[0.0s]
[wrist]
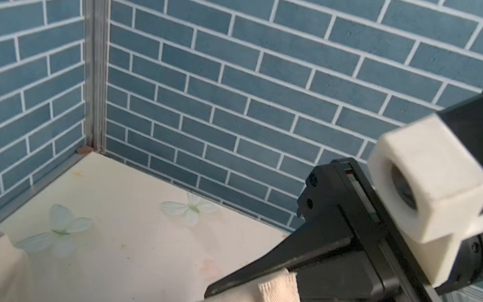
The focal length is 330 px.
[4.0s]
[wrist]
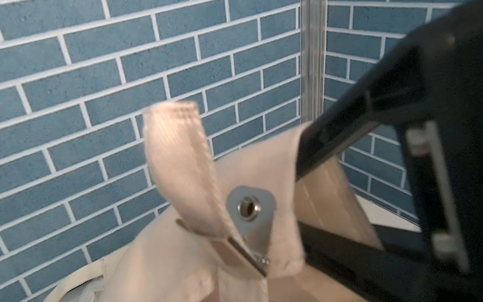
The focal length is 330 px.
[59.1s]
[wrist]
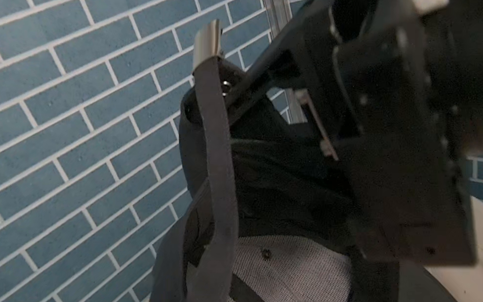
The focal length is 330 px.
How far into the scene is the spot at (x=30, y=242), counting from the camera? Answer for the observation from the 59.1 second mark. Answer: 43.2 centimeters
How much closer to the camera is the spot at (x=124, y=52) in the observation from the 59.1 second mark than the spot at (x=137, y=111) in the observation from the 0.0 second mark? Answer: 20.8 centimeters
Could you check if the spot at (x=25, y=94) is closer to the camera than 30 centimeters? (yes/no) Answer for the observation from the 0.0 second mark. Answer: no
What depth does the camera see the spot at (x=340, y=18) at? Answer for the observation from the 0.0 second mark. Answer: 52.9 centimeters
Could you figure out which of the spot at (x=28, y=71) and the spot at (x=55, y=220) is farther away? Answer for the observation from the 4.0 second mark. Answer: the spot at (x=55, y=220)
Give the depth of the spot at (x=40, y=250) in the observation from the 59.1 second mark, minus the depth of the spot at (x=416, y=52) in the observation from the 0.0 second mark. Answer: -8.4 centimeters
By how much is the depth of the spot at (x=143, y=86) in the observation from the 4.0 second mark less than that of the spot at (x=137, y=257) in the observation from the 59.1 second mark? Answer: 7.3 centimeters
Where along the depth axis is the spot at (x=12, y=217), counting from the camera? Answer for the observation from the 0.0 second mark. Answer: 51.0 centimeters
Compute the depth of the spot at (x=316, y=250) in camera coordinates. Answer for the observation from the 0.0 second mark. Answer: 16.7 centimeters
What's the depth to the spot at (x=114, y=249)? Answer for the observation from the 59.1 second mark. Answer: 52.1 centimeters
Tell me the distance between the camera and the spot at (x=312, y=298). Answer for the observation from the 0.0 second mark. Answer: 16.2 centimeters
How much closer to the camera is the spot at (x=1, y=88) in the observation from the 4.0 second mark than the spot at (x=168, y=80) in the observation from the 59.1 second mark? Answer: 18.3 centimeters
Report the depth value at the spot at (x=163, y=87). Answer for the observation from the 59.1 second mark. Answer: 54.2 centimeters
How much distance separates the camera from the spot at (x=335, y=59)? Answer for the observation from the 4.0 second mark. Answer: 62.7 centimeters
